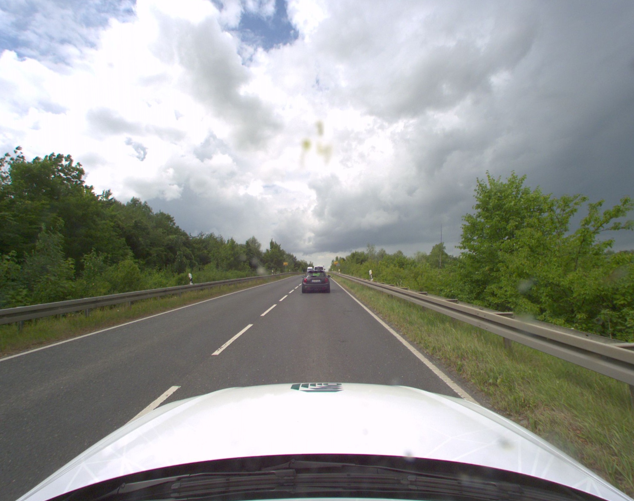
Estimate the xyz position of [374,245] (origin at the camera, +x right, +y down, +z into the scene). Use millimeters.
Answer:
(13089, -1030, 70963)

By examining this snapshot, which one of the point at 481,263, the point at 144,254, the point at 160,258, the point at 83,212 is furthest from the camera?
the point at 160,258

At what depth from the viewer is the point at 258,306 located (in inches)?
490

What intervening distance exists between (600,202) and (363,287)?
44.3ft

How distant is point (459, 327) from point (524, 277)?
70.2 inches

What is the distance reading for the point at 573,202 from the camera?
6798 mm

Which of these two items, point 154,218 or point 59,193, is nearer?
point 59,193

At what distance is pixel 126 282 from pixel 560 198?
1533 centimetres

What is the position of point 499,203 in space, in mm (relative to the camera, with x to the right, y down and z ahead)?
(5587, -1400, 9682)

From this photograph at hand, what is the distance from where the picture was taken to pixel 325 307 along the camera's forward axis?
11781mm

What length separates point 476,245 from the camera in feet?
31.5

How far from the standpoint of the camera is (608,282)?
19.9 feet

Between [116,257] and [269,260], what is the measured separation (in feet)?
165

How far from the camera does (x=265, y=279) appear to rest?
3762 centimetres

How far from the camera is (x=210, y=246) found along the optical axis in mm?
73109

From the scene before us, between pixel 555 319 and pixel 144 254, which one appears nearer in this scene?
pixel 555 319

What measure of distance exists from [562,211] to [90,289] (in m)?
15.5

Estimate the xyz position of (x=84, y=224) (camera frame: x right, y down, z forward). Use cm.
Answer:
(-1740, -188, 2309)

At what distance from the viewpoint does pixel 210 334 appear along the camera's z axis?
23.6ft

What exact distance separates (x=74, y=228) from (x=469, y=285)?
24204mm

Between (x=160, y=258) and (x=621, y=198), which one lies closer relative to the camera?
(x=621, y=198)

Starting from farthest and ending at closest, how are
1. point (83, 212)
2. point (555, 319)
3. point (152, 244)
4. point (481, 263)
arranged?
point (152, 244) → point (83, 212) → point (481, 263) → point (555, 319)

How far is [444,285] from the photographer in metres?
11.0
